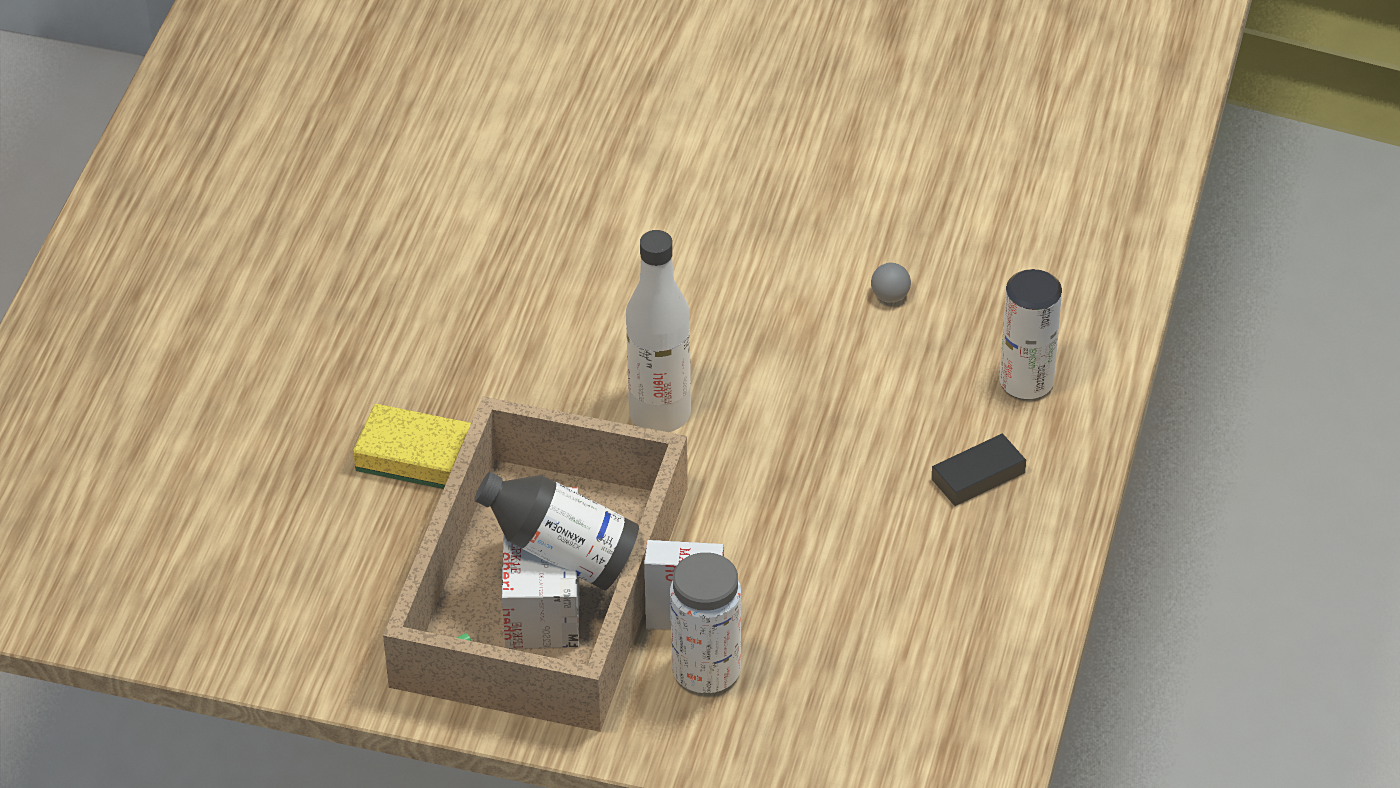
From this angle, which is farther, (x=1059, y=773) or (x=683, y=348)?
(x=1059, y=773)

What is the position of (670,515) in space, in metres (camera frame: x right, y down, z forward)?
(-0.028, 0.113, 3.571)

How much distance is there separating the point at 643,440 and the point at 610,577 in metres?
0.173

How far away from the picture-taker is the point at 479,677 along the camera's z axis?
11.235 ft

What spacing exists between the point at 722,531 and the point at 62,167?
177.1 centimetres

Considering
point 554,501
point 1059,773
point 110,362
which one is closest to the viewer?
point 554,501

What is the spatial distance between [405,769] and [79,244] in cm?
84.3

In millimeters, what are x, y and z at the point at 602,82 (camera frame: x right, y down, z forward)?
(-102, -327, 4018)

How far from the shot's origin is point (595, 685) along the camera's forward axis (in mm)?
3388

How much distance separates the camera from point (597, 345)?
12.336 feet

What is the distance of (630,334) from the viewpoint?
3600mm

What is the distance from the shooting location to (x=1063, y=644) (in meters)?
3.500

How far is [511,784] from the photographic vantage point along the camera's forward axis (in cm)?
438.2

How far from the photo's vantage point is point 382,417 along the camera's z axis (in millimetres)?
3657

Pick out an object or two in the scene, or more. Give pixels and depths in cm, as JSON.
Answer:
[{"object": "can", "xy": [1030, 334], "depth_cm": 363.4}, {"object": "jar", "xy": [705, 623], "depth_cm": 338.4}]

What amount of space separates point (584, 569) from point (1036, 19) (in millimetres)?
956

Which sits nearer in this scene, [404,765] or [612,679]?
[612,679]

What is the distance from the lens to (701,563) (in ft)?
11.138
